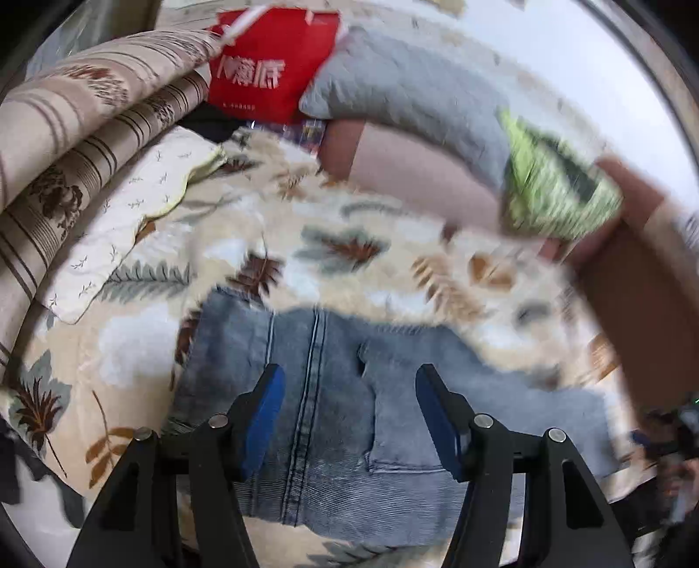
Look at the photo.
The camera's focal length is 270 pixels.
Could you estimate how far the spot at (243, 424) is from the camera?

About 72mm.

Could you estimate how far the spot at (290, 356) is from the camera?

About 215mm.

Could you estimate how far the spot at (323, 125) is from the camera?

About 586mm.

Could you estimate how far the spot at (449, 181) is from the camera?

About 622mm.

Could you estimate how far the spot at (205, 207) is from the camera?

About 382mm.

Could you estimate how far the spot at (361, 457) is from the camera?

About 189mm.

